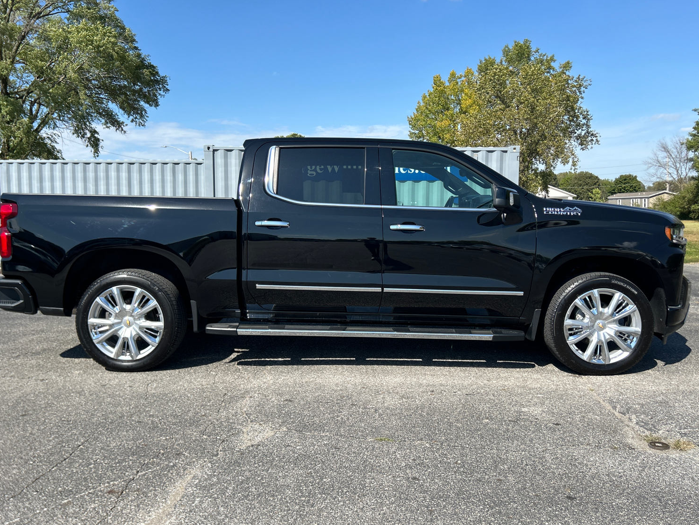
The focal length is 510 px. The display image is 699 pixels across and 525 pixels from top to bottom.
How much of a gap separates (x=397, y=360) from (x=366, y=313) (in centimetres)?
65

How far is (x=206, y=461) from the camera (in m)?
2.79

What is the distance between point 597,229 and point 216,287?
315 cm

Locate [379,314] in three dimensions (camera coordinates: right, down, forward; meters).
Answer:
(0.25, 0.44, 4.30)

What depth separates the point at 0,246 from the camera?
4301 mm

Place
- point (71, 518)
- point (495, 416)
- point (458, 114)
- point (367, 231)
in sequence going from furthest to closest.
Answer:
point (458, 114) > point (367, 231) > point (495, 416) > point (71, 518)

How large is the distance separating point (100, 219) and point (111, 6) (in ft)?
80.9

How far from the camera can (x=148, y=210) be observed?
420 centimetres

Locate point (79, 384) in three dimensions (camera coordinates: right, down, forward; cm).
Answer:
(-209, 95, 399)

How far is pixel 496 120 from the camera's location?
32.4 m

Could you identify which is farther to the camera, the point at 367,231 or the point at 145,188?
the point at 145,188

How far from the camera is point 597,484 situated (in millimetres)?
2551

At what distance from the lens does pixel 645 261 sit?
4.14 metres

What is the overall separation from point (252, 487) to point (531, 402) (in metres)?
2.09

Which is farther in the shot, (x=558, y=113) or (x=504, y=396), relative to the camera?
(x=558, y=113)

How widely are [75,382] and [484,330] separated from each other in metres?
3.30

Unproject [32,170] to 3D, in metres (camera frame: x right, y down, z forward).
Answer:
(-7.69, -2.23, 12.49)

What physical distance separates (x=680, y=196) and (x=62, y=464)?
5863 centimetres

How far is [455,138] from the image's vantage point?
35953 mm

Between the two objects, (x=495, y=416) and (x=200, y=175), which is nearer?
(x=495, y=416)

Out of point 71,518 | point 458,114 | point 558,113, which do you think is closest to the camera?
point 71,518

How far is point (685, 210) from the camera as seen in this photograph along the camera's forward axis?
160 feet

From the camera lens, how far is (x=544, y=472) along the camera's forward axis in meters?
2.66
